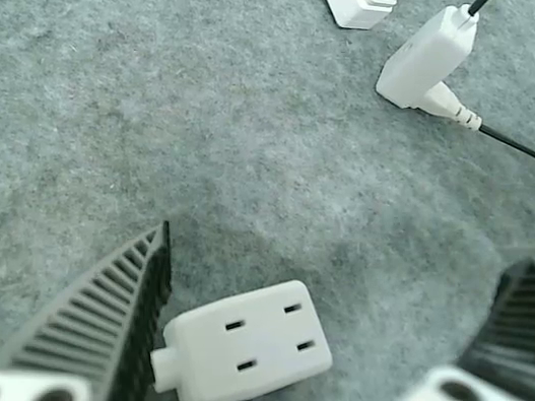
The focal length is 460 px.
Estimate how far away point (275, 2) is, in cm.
26.1
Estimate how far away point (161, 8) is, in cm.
22.8
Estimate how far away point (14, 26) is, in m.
0.193
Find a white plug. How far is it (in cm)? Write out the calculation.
Location: (241, 347)
Edges: (155, 376), (319, 321)
Span in pixels = √((319 - 155)² + (376 - 321)²) = 173 px
Real span ≈ 5.7 cm
Depth = focal length × real span / span in pixels = 460 × 5.7 / 173 = 15.2 cm
